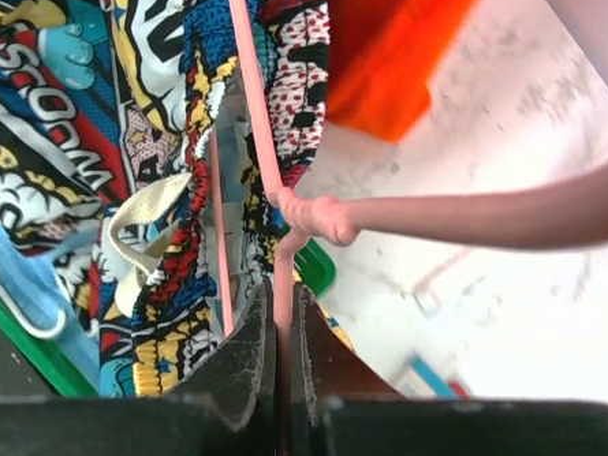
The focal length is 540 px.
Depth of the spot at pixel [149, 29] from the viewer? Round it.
24 centimeters
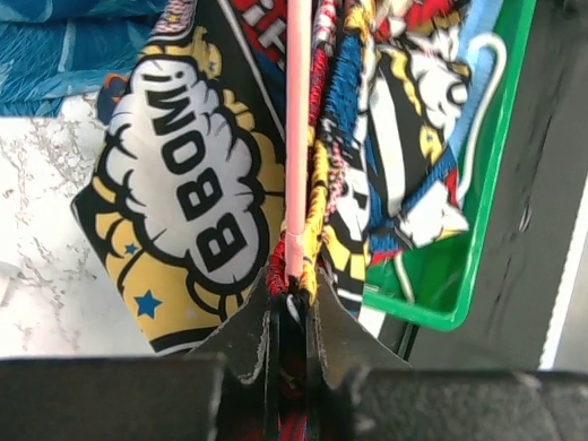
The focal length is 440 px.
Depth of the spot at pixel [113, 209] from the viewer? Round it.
23 centimeters
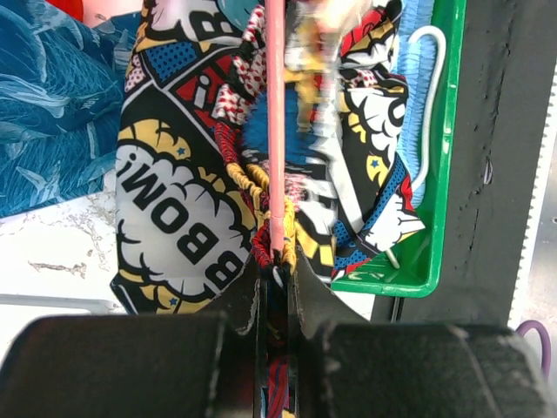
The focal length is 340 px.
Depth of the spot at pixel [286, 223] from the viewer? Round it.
11 centimeters
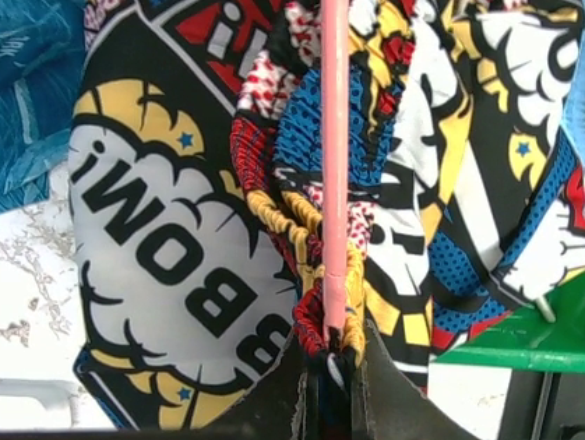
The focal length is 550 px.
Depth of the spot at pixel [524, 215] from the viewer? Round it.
22 centimeters
